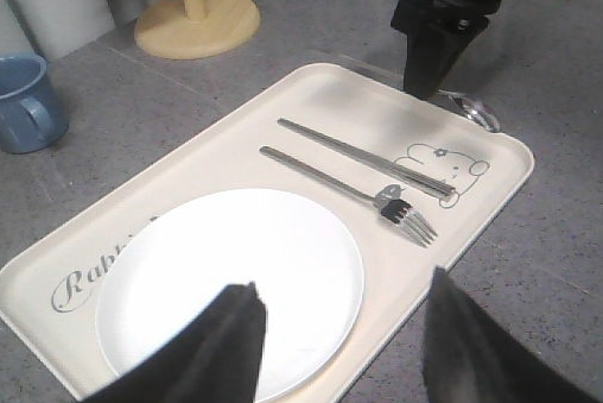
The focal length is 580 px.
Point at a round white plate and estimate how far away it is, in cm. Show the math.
Position in the image: (273, 239)
Edges: (114, 264), (357, 316)
Size in the image = √((357 − 114)² + (316 − 264)²) = 249 px
Physical size ≈ 18.0 cm
Distance = focal length × physical size / size in the image = 580 × 18.0 / 249 = 41.9 cm
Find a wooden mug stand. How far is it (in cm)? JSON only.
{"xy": [196, 23], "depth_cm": 69.2}
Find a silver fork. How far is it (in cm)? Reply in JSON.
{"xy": [392, 207], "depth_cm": 45.3}
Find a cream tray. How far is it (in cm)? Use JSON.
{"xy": [43, 293], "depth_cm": 43.2}
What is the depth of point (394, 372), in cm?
37.4
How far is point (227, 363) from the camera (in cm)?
9.7
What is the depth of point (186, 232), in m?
0.453
